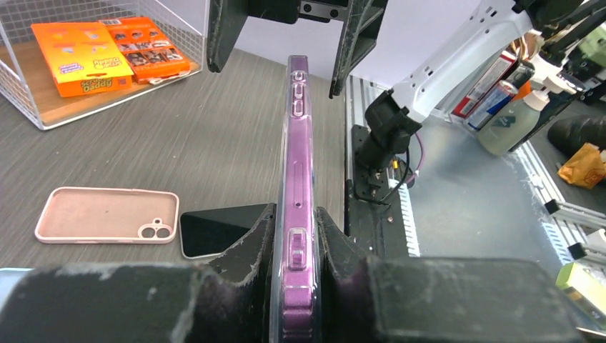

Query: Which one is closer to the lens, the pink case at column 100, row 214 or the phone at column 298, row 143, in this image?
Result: phone
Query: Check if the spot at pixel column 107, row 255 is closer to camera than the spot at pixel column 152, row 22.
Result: Yes
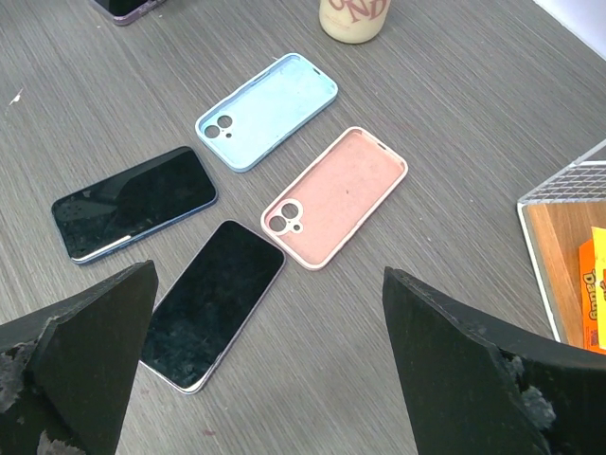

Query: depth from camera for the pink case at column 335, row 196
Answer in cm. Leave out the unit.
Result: 40.4
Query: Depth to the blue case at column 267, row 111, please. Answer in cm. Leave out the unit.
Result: 43.5
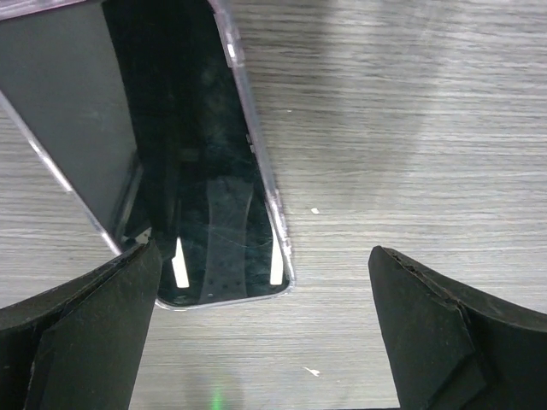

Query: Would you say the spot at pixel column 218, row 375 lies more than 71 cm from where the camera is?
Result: No
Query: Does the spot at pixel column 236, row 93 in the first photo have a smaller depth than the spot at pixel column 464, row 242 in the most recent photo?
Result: No
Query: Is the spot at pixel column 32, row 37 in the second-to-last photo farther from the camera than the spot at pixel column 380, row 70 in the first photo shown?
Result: No
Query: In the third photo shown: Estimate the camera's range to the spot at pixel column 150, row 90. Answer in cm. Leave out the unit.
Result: 11.2
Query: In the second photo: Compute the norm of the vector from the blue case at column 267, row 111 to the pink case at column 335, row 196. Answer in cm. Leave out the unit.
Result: 12.1
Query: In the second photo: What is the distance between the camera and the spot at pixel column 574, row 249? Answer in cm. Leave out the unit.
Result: 39.7
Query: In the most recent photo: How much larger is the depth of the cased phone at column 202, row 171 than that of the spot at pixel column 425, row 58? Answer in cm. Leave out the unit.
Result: 2.5
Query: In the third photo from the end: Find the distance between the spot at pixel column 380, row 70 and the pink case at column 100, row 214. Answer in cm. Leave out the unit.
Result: 70.2
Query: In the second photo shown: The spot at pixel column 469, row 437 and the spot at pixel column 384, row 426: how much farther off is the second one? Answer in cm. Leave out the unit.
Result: 24.7
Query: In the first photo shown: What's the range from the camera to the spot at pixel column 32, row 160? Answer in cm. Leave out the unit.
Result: 41.2
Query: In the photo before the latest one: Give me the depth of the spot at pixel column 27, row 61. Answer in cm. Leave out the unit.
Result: 43.5
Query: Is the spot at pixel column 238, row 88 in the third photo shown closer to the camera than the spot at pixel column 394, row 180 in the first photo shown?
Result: Yes
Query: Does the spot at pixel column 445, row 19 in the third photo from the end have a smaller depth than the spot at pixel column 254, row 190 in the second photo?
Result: No
